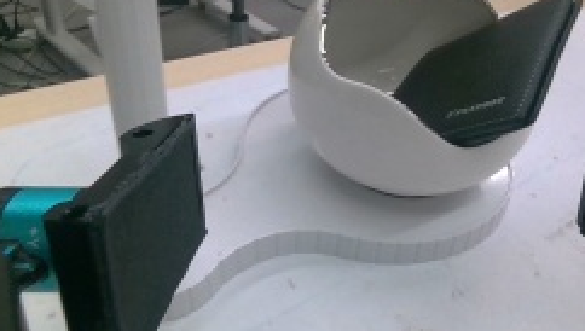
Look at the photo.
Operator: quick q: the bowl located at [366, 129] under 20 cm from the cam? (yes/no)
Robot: no
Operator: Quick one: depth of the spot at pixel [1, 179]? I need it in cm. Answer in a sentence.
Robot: The spot at pixel [1, 179] is at a depth of 30.5 cm.
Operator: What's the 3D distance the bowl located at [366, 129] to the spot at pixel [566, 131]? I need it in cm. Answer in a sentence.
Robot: The 3D distance between the bowl located at [366, 129] and the spot at pixel [566, 131] comes to 21.7 cm.
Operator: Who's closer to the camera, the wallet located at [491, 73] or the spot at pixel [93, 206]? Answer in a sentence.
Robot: Of the spot at pixel [93, 206] and the wallet located at [491, 73], the one nearer the lens is the spot at pixel [93, 206].
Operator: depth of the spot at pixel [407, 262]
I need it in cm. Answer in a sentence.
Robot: The spot at pixel [407, 262] sits 26.6 cm from the camera.
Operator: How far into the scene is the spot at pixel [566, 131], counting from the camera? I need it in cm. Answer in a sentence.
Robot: The camera sees the spot at pixel [566, 131] at a depth of 37.1 cm.
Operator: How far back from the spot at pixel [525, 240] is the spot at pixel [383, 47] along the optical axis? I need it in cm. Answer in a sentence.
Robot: From the camera, the spot at pixel [383, 47] is more distant than the spot at pixel [525, 240] by 4.8 cm.
